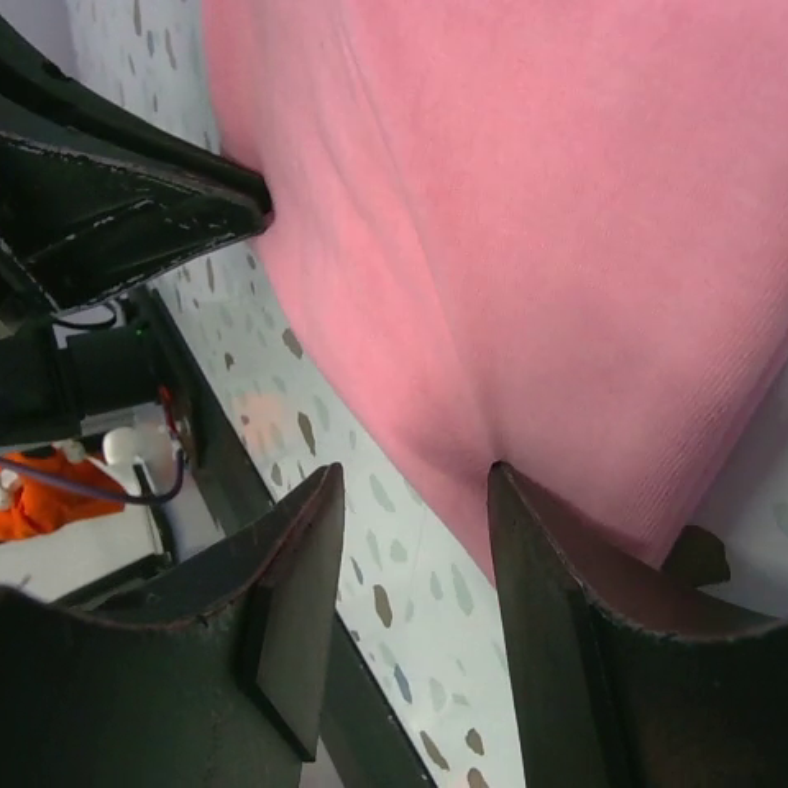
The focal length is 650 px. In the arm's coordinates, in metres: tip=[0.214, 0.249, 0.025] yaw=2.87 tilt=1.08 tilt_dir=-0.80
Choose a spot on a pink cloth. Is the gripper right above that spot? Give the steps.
Pink cloth: pixel (590, 214)
Where the gripper would land: (471, 464)
Error right in the image ≈ 0.033 m
Error up in the image ≈ 0.062 m
Image right, in the arm's axes = (cos(yaw), sin(yaw)) = (cos(2.87), sin(2.87)) = (-0.963, 0.268)
Image up, in the arm's axes = (-sin(yaw), cos(yaw)) = (-0.268, -0.963)
Move = error right · image right + error up · image up = 0.033 · (-0.963, 0.268) + 0.062 · (-0.268, -0.963) = (-0.048, -0.051) m
Goal = tip + move = (0.214, 0.249) + (-0.048, -0.051) = (0.166, 0.198) m
Length of the move = √((-0.048)² + (-0.051)²) = 0.070 m
Lined up (within 0.02 m)? 0.070 ≥ 0.02, so no
